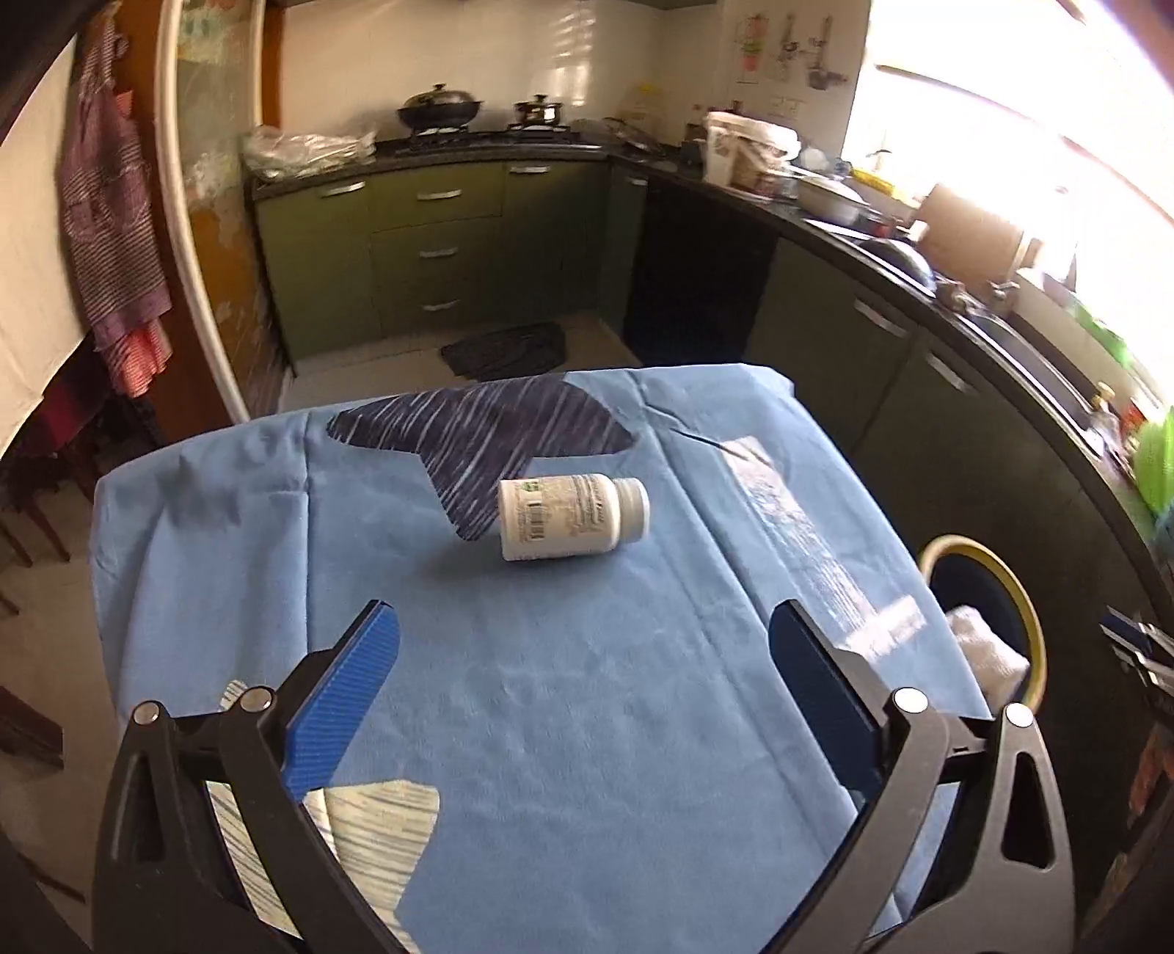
Question: Do you know how wide the bottle at (574, 515) is, in cm?
Answer: 4.6 centimetres.

Question: Find the table and give the pixel.
Answer: (587, 734)

